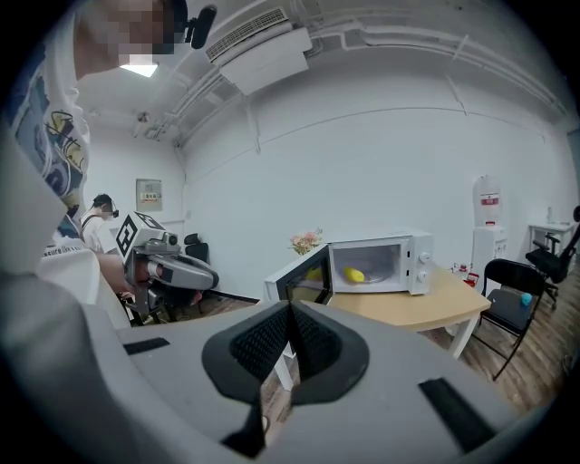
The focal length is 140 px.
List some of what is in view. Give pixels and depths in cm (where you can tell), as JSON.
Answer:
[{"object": "pink flowers", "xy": [306, 241], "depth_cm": 73.6}, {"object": "knobs", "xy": [422, 257]}]

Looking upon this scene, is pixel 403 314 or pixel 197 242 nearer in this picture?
pixel 403 314

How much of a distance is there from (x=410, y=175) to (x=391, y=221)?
48.5 centimetres

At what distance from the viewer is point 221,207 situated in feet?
6.177

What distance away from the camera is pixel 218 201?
74.50 inches

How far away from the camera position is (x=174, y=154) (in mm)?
2007

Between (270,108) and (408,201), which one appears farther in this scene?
(270,108)

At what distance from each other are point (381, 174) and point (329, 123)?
2.491 feet

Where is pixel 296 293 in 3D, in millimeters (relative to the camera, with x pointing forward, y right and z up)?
(346, 15, -161)

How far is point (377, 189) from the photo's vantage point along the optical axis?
112.7 cm

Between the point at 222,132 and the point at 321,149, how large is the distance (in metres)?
1.640

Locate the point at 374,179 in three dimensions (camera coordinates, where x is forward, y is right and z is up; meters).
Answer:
(1.124, 0.785, 0.494)

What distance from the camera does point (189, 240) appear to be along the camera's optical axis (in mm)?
2073

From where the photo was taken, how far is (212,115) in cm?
167.8

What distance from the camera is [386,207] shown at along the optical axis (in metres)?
1.116

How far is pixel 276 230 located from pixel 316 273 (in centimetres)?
115.3

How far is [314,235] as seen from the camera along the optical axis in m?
0.726

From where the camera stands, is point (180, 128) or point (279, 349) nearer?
point (279, 349)
